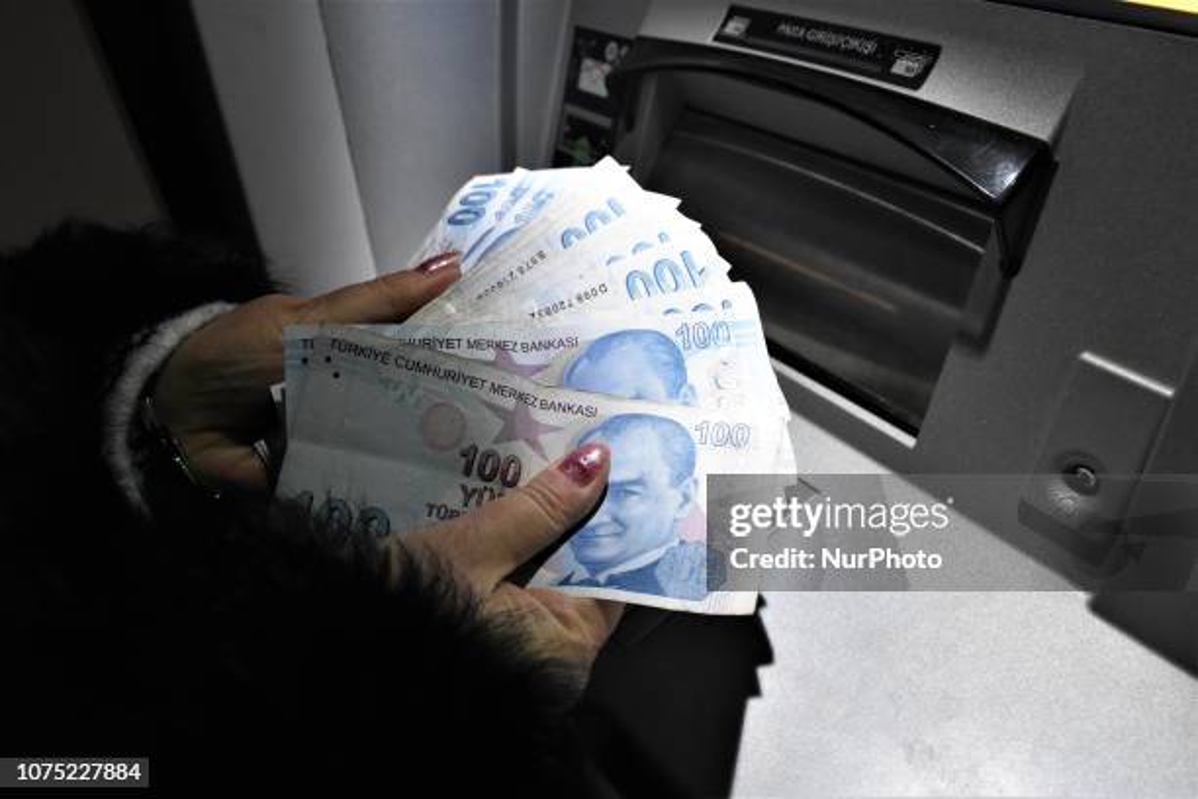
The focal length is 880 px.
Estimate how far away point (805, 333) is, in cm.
33.3
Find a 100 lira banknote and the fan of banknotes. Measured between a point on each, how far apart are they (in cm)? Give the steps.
100 lira banknote: at (506, 437), depth ~ 27.6 cm
Fan of banknotes: at (549, 382), depth ~ 29.9 cm
Offset in the image plane ~ 2.2 cm
Depth offset = 29.9 - 27.6 = 2.3 cm
Straight-line distance = sqrt(offset in the image plane**2 + depth offset**2) = sqrt(2.2**2 + 2.3**2) = 3.2 cm
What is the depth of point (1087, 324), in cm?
24.9
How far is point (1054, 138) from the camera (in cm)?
24.2
